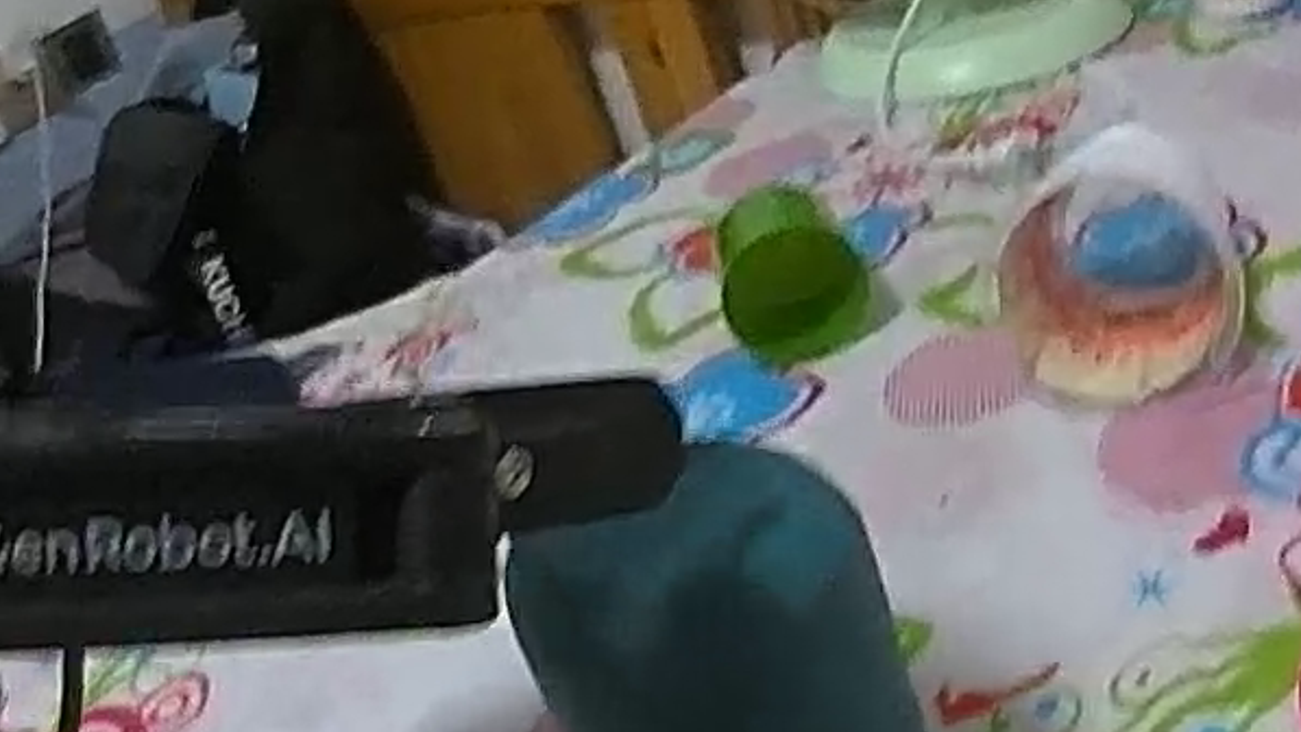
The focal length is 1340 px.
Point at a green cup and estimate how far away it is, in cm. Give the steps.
Position in the image: (803, 297)
Endpoints: (722, 306), (850, 242)
Size in pixels = sqrt((850 - 722)^2 + (306 - 242)^2) = 143 px
Physical size: about 5.0 cm
Depth = focal length * physical size / size in pixels = 1340 * 5.0 / 143 = 46.9 cm
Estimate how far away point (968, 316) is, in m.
0.47
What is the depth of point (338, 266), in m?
1.13
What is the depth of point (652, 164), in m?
0.69
